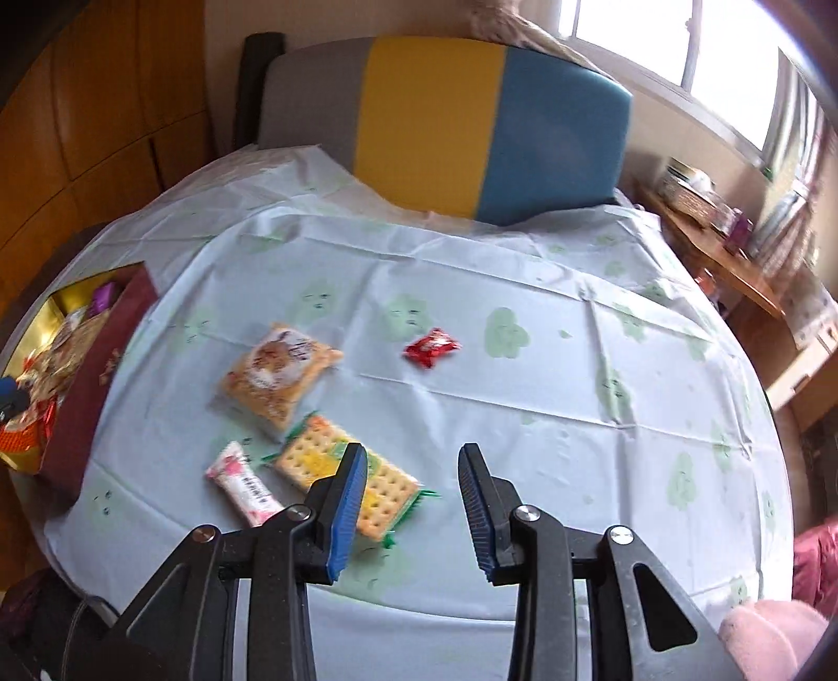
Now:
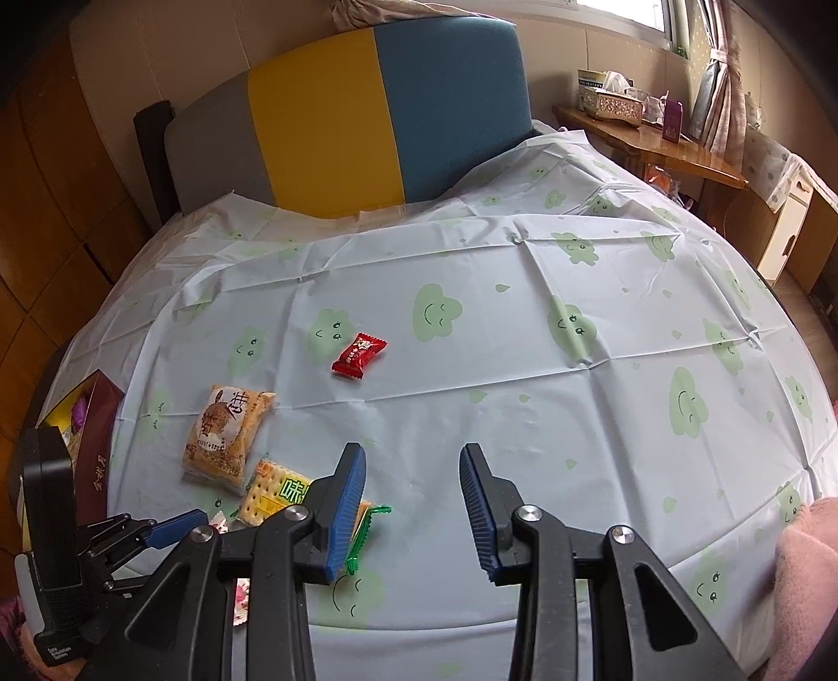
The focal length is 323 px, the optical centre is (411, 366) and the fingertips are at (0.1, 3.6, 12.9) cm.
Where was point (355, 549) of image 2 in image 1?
[395, 524]
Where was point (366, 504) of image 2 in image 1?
[418, 485]
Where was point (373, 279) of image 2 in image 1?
[455, 283]
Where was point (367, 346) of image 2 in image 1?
[442, 342]
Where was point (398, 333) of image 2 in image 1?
[471, 341]
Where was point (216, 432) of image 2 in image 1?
[270, 370]
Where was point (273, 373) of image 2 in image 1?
[341, 333]
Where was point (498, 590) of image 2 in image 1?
[498, 590]
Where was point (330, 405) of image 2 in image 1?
[395, 383]
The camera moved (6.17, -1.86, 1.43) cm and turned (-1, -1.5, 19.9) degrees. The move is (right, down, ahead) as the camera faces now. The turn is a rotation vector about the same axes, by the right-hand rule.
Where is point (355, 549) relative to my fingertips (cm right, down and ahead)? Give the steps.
In image 1: (395, 524)
Lens distortion: too large to triangulate
Depth by eye ~ 16.9 cm
Right of the camera ~ -3.4 cm
Down from the camera ~ 11.0 cm
From the fingertips = (right, down, depth) - fingertips = (-3.4, 11.0, 16.9) - (0.1, 3.6, 12.9) = (-3.5, 7.4, 4.0) cm
Between the fingers? no
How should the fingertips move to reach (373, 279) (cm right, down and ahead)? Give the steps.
In image 1: (455, 283)
Lens distortion: small
Corrected for the turn = (455, 283) rotated by (1, 1.5, -19.9) degrees = (432, 265)
Parallax in x = 432 - 373 = 59 px
Pixels from centre = 432 - 411 = 21 px
Depth = (focal length * move right - pixels from centre * move ahead) / parallax = (323 * 6.17 - 21 * 1.43) / 59 = (1992.91 - 30.03) / 59 = 1962.88 / 59 = 33.3 cm
Right of the camera ~ -4.1 cm
Down from the camera ~ -9.1 cm
From the fingertips = (right, down, depth) - fingertips = (-4.1, -9.1, 33.3) - (0.1, 3.6, 12.9) = (-4.2, -12.7, 20.4) cm
Between the fingers? no
